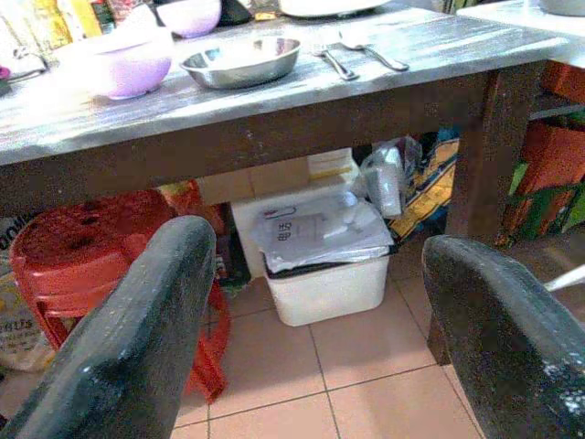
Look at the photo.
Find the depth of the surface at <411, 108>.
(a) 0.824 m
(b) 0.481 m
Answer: b
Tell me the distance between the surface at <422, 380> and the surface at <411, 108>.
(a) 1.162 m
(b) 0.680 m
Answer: b
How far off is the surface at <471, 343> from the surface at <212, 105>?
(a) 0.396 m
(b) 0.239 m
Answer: a
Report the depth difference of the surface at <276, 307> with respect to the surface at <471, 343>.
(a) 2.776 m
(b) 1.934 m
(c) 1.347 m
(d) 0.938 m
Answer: d
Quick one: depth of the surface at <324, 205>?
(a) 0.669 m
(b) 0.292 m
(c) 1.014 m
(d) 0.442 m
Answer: c
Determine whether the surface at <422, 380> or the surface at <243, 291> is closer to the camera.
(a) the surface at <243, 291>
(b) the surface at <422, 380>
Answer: b
